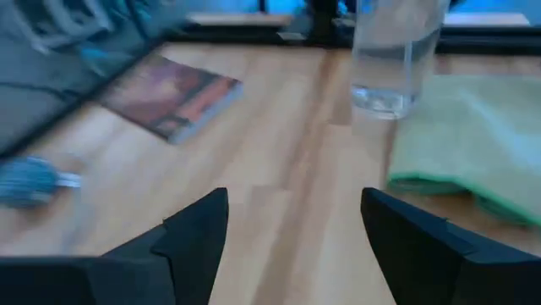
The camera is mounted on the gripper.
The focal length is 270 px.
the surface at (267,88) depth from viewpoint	0.451 m.
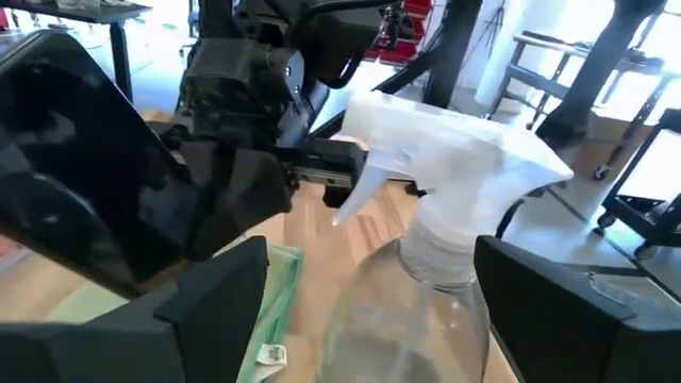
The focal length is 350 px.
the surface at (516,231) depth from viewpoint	2.173 m.
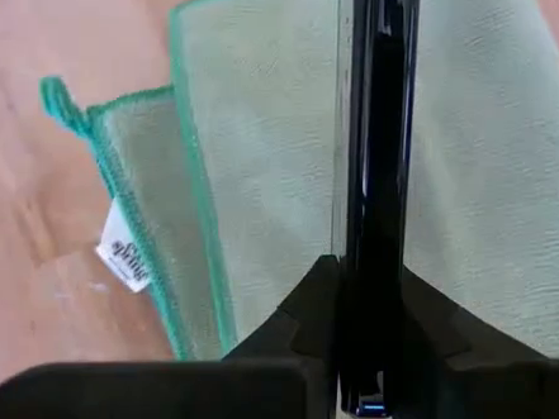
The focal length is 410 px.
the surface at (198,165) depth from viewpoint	0.171 m.
